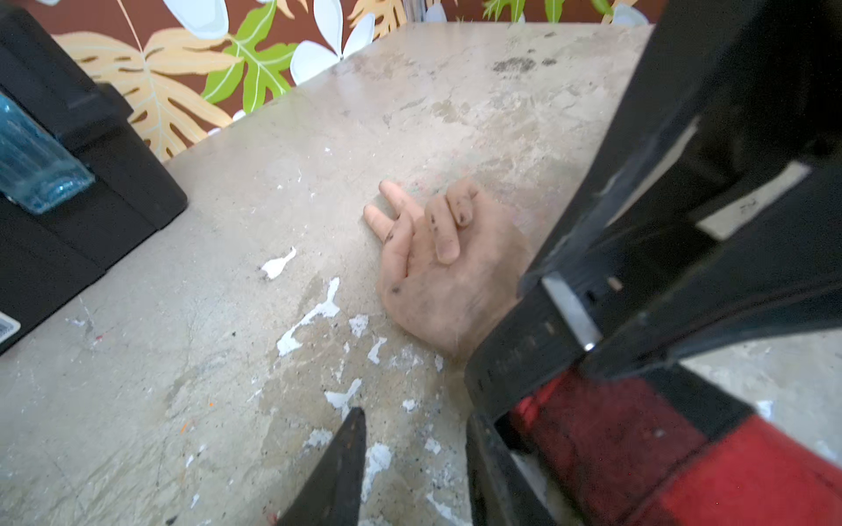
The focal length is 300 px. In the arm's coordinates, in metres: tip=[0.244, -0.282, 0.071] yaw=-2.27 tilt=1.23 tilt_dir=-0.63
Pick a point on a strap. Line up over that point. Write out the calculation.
Strap: at (524, 346)
Spot straight below the gripper: (442, 466)
Gap right in the picture: about 0.035 m
Gap up in the picture: about 0.014 m
Picture right, in the arm's axes = (cos(yaw), sin(yaw)) = (cos(-2.27), sin(-2.27)) = (-0.644, -0.765)
Picture up, in the arm's axes = (-sin(yaw), cos(yaw)) = (0.765, -0.644)
Move = gap right * picture right + gap up * picture up = 0.035 * (-0.644, -0.765) + 0.014 * (0.765, -0.644) = (-0.012, -0.036) m
New position = tip + move = (0.244, -0.282) + (-0.012, -0.036) = (0.232, -0.318) m
Distance to move = sqrt((-0.012)^2 + (-0.036)^2) = 0.038 m
Lined up already (within 0.02 m)? 0.038 >= 0.02, so no
